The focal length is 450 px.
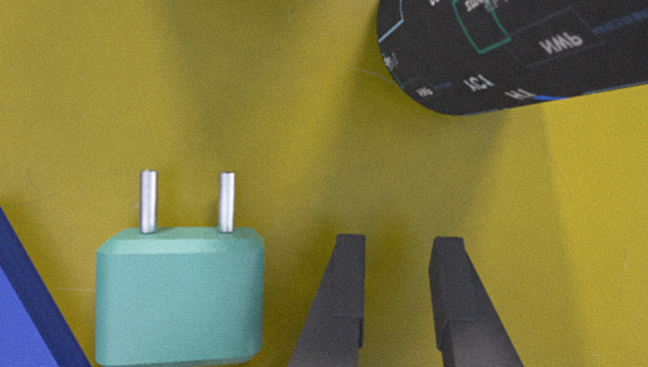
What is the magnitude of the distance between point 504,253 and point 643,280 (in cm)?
5.8

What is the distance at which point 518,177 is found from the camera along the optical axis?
14.5cm

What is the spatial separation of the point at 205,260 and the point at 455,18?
7.7 cm

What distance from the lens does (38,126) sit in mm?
122

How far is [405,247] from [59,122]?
0.104 m

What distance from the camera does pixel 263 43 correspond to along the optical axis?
129 millimetres

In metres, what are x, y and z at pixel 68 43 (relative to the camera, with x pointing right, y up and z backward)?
(-0.067, 0.037, -0.121)

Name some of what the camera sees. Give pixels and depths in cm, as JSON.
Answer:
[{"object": "block", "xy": [0, 325], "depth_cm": 11.1}, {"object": "plug", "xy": [180, 289], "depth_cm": 10.7}]

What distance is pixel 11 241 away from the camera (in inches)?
4.68

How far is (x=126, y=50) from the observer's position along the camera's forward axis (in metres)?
0.124

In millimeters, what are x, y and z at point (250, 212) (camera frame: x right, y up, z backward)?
(-21, -8, -132)

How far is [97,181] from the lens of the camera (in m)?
0.125

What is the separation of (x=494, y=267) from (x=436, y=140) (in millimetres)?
47

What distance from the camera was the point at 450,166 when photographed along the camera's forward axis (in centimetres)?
14.1

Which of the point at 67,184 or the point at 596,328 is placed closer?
the point at 67,184

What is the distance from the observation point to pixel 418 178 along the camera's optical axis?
0.139m
